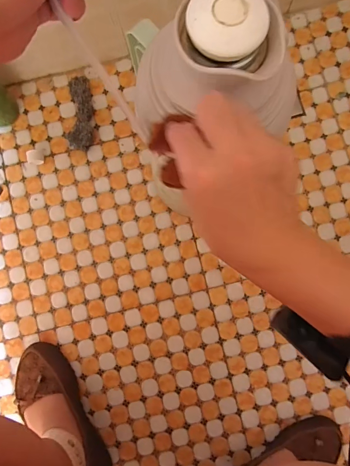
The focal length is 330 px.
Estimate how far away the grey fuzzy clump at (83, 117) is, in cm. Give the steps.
Edges: (81, 76), (80, 150)
Physical span ~ 13.3 cm
Span in the image = sqrt((81 - 80)**2 + (150 - 76)**2) = 74 px
Distance from the camera = focal length * physical span / span in the image = 330 * 13.3 / 74 = 59.3 cm
